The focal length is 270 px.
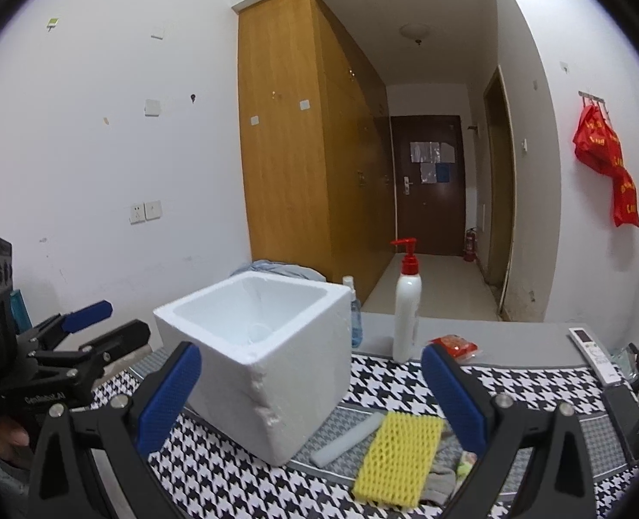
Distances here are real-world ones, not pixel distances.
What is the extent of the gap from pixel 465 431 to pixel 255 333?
0.364m

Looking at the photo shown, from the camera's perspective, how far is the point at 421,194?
11.530 ft

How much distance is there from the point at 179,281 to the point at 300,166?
3.023ft

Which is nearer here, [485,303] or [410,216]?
[485,303]

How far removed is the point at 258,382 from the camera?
18.6cm

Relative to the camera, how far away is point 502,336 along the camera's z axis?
1.358ft

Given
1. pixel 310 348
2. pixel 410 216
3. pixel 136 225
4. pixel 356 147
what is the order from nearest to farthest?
pixel 310 348 < pixel 136 225 < pixel 356 147 < pixel 410 216

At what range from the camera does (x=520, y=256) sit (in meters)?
1.462

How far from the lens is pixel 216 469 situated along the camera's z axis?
213mm

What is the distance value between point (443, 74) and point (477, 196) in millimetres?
1744

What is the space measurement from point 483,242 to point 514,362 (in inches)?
117.10

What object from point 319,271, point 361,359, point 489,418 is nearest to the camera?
point 489,418

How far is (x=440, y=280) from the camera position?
269.4 cm

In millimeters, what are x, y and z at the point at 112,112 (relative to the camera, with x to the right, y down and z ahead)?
(-903, -668, 762)

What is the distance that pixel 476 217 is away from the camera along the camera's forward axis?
3207mm

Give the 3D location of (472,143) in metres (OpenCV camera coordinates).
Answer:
(2.130, -1.631, 2.986)

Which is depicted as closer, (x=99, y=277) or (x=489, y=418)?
(x=489, y=418)

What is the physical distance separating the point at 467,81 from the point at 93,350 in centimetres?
415.5

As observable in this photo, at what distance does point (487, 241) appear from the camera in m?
2.527

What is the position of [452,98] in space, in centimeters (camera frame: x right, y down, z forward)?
(190.7, -230.5, 290.6)

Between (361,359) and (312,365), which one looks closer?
(312,365)

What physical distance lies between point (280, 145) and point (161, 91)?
0.780 meters

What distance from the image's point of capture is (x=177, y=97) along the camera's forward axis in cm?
106.9
